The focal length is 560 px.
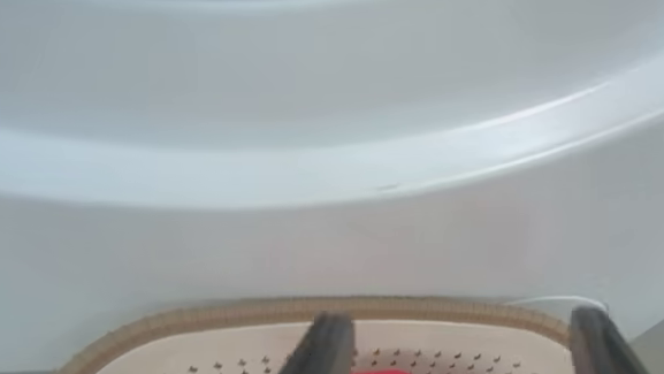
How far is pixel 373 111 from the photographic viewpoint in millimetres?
225

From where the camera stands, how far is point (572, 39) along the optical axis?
195 millimetres

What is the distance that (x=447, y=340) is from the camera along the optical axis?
1.082ft

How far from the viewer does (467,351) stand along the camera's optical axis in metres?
0.334

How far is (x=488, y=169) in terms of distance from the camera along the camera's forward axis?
0.734ft

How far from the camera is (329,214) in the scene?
9.76 inches

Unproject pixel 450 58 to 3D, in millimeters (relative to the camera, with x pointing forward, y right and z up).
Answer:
(206, 43, 46)

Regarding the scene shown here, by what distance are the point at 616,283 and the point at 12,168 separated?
316mm

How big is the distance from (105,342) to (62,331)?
60 millimetres

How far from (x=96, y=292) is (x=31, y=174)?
87 mm

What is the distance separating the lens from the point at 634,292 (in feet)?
1.116

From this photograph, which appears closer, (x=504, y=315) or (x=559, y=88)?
(x=559, y=88)

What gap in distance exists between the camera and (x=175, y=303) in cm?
31.5

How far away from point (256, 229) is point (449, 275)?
4.39 inches

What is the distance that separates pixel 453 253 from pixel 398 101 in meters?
0.098

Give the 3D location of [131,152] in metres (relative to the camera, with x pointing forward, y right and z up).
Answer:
(0.241, -0.075, 0.012)

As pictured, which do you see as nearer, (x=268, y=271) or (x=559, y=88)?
(x=559, y=88)

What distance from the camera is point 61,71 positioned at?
0.211 metres

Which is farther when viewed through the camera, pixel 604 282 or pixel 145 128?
pixel 604 282

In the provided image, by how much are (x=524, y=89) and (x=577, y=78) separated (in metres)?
0.020

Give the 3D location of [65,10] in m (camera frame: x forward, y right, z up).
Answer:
(0.192, -0.076, 0.050)
